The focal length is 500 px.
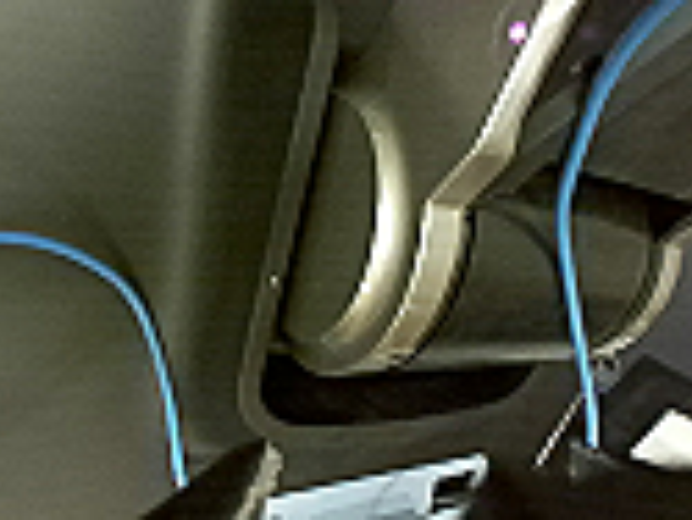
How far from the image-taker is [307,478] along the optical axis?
26.8 centimetres

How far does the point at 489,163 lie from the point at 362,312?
2.47 inches

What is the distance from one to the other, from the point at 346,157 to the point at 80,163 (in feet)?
0.324

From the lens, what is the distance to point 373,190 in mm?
165

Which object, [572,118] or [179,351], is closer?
[572,118]

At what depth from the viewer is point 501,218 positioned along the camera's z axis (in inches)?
6.66

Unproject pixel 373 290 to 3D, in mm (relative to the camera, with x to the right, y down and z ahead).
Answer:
(9, 10, 164)

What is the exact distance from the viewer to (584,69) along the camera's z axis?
134 millimetres

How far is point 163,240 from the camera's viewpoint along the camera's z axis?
7.99 inches

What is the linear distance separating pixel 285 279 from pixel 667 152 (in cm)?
14.6

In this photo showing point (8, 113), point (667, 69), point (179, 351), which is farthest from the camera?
point (179, 351)

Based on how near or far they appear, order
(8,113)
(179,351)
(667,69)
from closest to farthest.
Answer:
(667,69) → (8,113) → (179,351)

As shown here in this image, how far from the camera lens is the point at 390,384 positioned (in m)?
0.295

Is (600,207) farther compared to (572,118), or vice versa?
(600,207)

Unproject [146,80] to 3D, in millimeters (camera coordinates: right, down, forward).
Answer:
(-76, -68, 189)

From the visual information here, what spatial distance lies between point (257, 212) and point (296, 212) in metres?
0.016

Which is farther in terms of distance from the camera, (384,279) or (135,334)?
(135,334)

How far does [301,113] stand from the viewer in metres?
0.182

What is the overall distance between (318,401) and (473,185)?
0.150 meters

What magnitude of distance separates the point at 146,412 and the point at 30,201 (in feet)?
0.323

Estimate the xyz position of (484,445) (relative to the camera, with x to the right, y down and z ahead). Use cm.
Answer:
(9.7, 13.1, 34.8)

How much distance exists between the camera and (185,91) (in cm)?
19.6

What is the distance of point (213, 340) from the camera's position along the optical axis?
0.210 metres
